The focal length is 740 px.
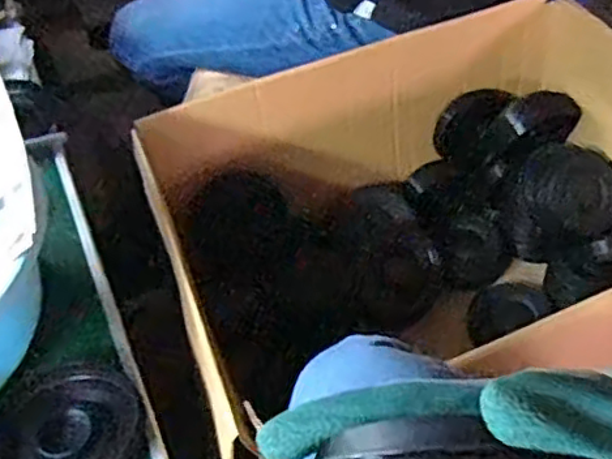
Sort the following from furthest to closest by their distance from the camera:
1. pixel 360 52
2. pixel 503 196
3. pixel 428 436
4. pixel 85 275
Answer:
pixel 503 196 > pixel 360 52 > pixel 85 275 > pixel 428 436

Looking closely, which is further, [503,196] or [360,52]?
[503,196]

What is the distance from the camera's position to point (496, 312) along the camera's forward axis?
1075 mm

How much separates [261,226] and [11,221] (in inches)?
17.99

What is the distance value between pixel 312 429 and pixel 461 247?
88.8cm

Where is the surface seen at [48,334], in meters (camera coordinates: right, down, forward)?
(-0.228, 0.094, 0.691)

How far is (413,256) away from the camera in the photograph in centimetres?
109.8

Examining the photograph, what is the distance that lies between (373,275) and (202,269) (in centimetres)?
24.7

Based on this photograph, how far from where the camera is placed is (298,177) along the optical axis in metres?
1.066

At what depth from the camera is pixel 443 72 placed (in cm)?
102.8

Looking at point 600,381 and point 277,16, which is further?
point 277,16

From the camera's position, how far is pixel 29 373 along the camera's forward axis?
2.197 feet

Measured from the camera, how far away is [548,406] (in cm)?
19.2

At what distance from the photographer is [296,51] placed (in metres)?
1.080

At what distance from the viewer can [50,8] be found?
1.628m

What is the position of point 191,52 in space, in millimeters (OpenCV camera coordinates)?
(-172, -269, 1142)

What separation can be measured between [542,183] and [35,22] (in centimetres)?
113.2

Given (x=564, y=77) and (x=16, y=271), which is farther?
(x=564, y=77)

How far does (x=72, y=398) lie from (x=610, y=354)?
47.3 centimetres

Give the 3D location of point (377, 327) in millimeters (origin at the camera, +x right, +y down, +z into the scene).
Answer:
(109, 147, 1100)

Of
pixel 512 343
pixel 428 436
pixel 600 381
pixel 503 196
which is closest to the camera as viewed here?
pixel 600 381

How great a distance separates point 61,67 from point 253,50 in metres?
0.694

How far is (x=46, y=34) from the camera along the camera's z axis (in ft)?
5.357
